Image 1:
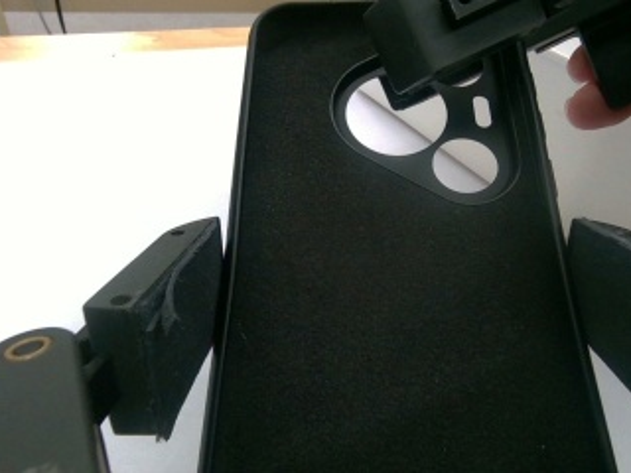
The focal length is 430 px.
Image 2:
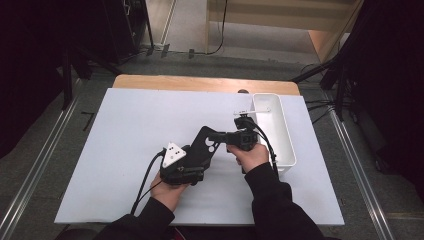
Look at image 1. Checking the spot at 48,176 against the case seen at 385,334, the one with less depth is the case seen at 385,334.
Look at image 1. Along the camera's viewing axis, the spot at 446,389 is 7.7 centimeters out.
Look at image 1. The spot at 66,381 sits 5.5 centimeters from the camera.
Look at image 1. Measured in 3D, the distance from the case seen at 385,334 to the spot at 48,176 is 22.1 centimeters.
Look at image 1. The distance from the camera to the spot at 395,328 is 8.3 centimeters.
